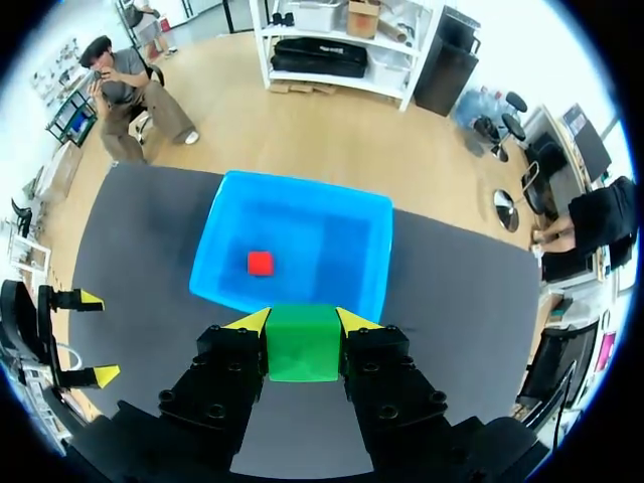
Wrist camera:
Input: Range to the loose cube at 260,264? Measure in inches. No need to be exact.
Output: About 11 inches.
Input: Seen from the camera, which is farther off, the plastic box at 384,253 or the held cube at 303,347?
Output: Looks like the plastic box.
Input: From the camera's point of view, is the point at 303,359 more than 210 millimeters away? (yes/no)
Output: No
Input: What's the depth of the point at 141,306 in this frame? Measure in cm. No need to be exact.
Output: Approximately 28 centimeters.
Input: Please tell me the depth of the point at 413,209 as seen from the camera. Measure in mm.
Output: Estimated at 1119 millimeters.
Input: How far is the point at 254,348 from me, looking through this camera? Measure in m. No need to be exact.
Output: Close to 0.07 meters.
